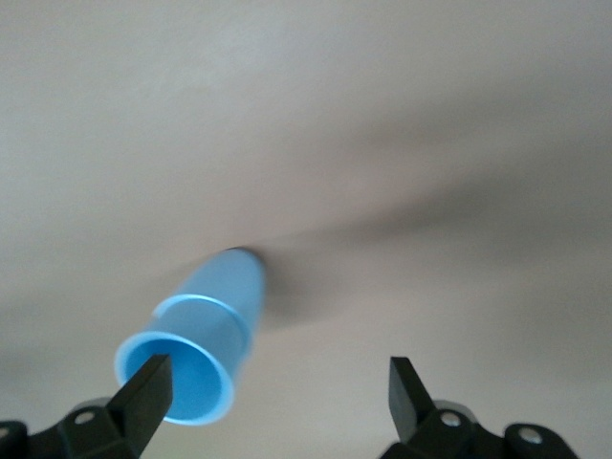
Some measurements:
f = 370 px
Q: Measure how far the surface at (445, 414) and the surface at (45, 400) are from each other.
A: Looks like 56.4 cm.
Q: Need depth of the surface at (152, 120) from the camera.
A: Looks like 33.0 cm.
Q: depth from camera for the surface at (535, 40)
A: It's roughly 28.0 cm from the lens.
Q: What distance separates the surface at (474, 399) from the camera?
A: That's 41.7 cm.
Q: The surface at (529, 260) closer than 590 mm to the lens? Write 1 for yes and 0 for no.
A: 1
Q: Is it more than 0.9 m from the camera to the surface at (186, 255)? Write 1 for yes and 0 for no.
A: 0
